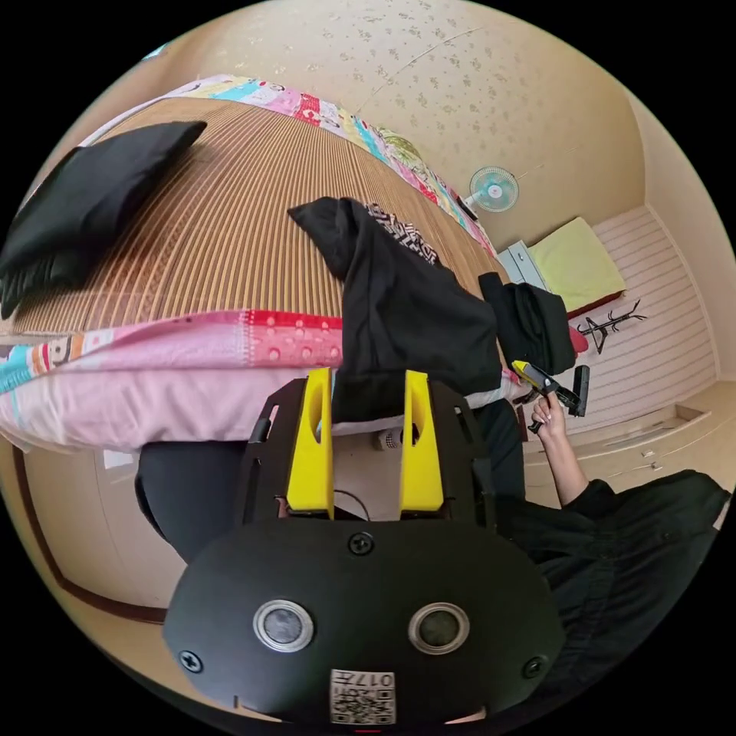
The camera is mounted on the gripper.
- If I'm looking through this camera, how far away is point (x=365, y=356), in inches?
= 11.5
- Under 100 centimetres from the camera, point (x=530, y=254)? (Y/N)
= N
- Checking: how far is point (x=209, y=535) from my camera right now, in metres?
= 0.154
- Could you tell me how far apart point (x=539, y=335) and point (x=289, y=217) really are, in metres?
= 0.948
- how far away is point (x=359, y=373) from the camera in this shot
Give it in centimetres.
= 28.5
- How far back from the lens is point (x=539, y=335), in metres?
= 0.732
